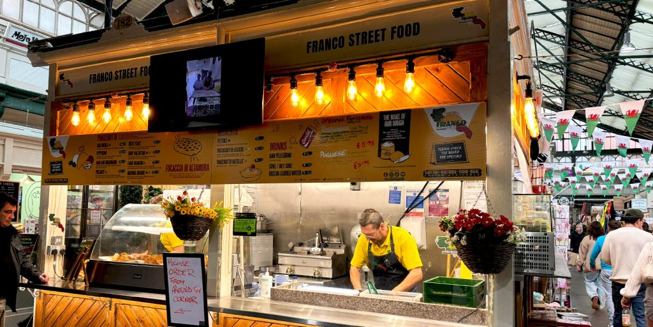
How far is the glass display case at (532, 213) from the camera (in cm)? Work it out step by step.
Edge pixels: (512, 213), (553, 213)
Physical size ≈ 30.6 cm
Apparent size = 553 − 512 = 41 px
Focal length ≈ 500 px
Depth = focal length × physical size ÷ apparent size = 500 × 30.6 ÷ 41 = 373.2 cm
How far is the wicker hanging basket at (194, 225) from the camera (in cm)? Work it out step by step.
Edge pixels: (170, 218), (213, 222)
Physical size ≈ 37.5 cm
Apparent size = √((213 − 170)² + (222 − 218)²) = 43 px
Depth = focal length × physical size ÷ apparent size = 500 × 37.5 ÷ 43 = 436.0 cm
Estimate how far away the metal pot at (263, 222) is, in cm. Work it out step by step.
Edge pixels: (263, 214), (263, 233)
Physical size ≈ 24.6 cm
Apparent size = 233 − 214 = 19 px
Depth = focal length × physical size ÷ apparent size = 500 × 24.6 ÷ 19 = 647.4 cm
